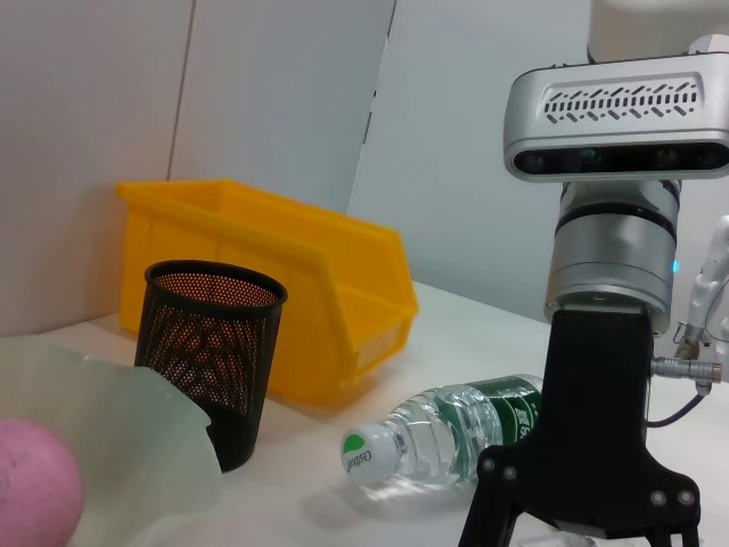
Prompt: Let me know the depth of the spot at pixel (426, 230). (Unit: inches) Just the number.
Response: 38.1

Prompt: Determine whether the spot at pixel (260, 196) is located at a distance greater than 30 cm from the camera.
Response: Yes

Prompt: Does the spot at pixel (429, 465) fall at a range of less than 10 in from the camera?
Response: No

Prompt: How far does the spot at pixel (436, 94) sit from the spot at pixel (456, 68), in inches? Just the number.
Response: 1.6

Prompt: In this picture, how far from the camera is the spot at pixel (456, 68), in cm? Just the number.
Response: 91.8

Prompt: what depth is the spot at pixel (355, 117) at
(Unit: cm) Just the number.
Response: 92.0

